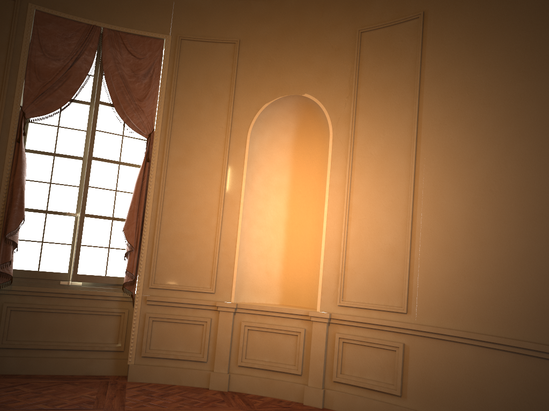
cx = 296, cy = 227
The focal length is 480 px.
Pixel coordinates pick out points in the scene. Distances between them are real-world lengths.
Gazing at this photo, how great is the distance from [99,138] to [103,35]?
1.12 m

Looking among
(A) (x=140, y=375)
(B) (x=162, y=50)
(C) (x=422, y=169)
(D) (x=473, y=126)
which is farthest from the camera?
(B) (x=162, y=50)

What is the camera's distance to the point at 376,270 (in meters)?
4.43

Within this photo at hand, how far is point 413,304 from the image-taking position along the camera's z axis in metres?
4.15

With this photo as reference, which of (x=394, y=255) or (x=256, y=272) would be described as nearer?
(x=394, y=255)

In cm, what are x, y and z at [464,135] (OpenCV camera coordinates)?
(142, -78, 402)

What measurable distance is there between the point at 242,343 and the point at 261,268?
862mm

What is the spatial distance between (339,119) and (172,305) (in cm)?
261

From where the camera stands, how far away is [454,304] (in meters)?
3.88

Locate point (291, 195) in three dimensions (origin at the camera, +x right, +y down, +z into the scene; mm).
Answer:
(-58, -370, 5428)

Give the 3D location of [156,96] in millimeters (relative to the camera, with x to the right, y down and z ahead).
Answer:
(-1542, -1442, 5231)

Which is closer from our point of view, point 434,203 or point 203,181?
point 434,203

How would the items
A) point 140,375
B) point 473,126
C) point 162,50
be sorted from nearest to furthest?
point 473,126 < point 140,375 < point 162,50

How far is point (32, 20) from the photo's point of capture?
192 inches

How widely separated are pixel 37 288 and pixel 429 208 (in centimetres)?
398

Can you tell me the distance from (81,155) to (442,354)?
4.17 metres

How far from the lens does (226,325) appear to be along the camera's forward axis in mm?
4904

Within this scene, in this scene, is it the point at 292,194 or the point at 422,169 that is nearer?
the point at 422,169

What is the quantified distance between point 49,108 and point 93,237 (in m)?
1.40

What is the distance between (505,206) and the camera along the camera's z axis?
3.64 m

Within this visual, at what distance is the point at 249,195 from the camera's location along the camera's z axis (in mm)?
5190

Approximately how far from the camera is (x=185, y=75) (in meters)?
5.28

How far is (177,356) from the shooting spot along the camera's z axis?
16.2 feet
